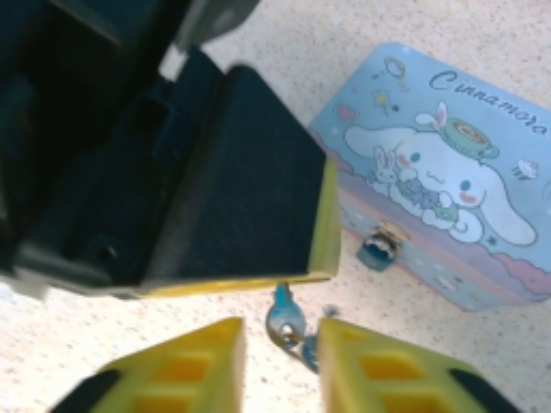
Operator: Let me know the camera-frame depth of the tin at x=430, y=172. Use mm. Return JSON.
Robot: {"answer_mm": 213}
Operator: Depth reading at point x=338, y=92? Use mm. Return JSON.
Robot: {"answer_mm": 243}
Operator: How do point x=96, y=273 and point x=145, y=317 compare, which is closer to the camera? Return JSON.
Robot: {"answer": "point x=96, y=273"}
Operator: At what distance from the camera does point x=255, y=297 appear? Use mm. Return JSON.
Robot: {"answer_mm": 265}
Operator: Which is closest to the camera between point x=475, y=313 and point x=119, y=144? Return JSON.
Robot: {"answer": "point x=119, y=144"}
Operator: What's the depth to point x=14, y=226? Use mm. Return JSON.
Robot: {"answer_mm": 60}
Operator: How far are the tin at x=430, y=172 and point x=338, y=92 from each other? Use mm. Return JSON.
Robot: {"answer_mm": 86}
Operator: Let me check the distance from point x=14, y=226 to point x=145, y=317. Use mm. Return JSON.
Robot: {"answer_mm": 228}
